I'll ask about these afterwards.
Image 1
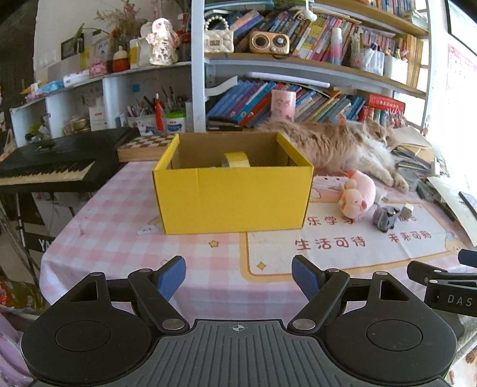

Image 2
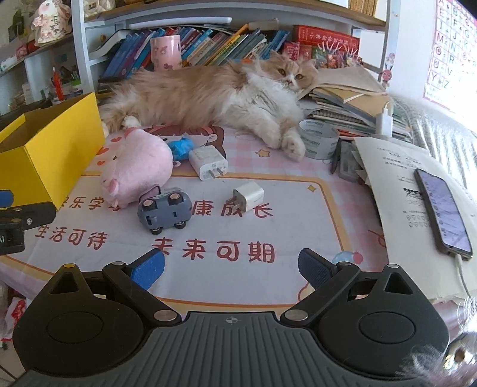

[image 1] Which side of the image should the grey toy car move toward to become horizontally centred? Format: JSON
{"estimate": "left"}
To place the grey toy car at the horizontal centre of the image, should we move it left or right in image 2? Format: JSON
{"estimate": "right"}
